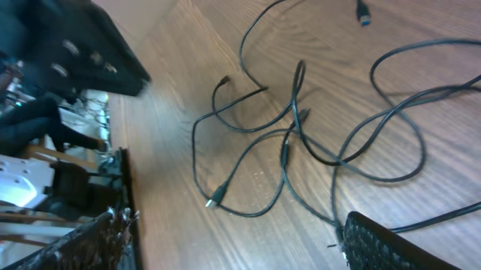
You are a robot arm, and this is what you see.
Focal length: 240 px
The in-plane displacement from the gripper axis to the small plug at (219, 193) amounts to 3.2cm left and 18.6cm down.
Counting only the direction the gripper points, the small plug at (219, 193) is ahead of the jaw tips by 25.2cm.
